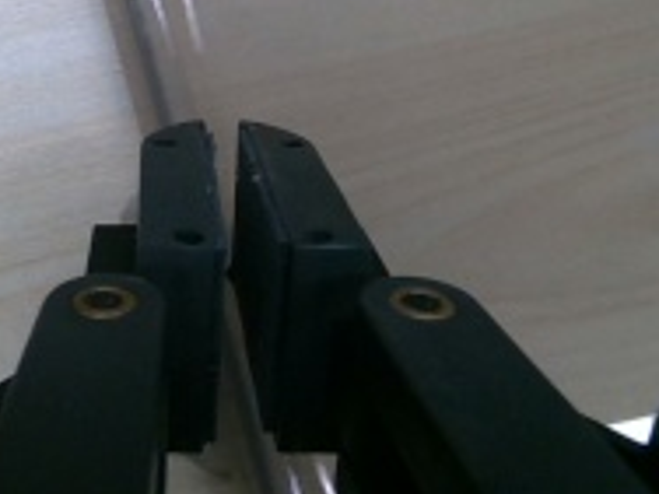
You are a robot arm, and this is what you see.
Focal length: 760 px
the point at x=194, y=1 camera range:
12.7 centimeters
nearer item, the point at x=464, y=467 vs the point at x=569, y=173:
The point at x=464, y=467
camera-to-point at x=292, y=197 distance:
8.8 centimeters
the point at x=208, y=362 depth estimate:
8.2 centimeters
range to the point at x=632, y=75:
14.4 centimeters
camera-to-point at x=418, y=103 distance:
13.4 centimeters
